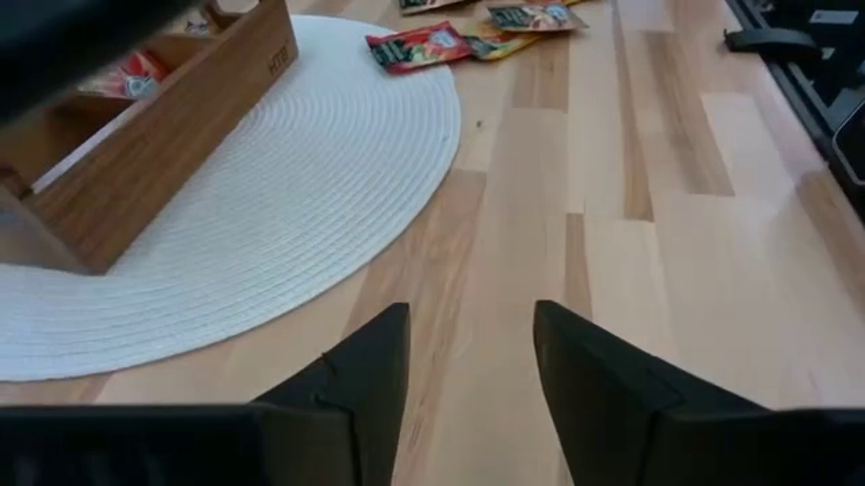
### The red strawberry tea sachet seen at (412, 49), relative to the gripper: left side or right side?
left

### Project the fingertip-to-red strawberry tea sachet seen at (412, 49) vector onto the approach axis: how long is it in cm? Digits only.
28.9

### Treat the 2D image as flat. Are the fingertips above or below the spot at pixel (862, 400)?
Above.

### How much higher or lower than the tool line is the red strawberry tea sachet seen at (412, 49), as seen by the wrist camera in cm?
8.6 up

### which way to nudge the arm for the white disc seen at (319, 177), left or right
left

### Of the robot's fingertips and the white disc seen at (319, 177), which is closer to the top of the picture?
The white disc seen at (319, 177).

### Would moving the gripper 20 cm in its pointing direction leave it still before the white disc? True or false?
False.

